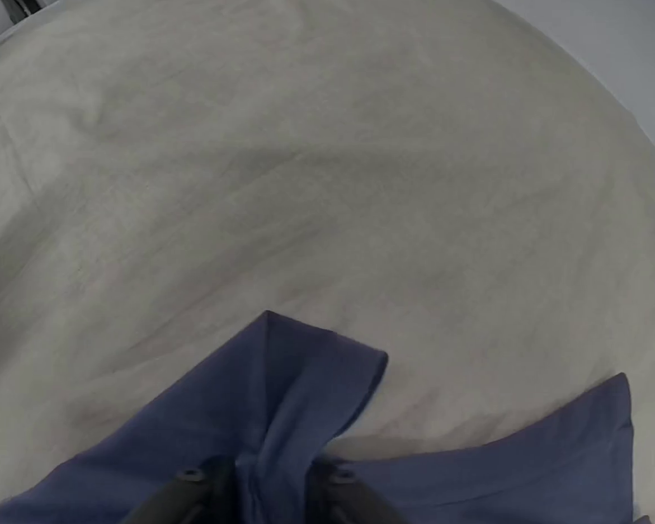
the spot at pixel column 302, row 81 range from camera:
195 mm
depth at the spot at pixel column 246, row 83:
190 mm
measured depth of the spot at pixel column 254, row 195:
147 mm
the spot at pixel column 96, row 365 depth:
102 mm
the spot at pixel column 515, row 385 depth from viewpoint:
121 mm
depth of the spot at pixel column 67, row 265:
121 mm
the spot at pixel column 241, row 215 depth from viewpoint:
141 mm
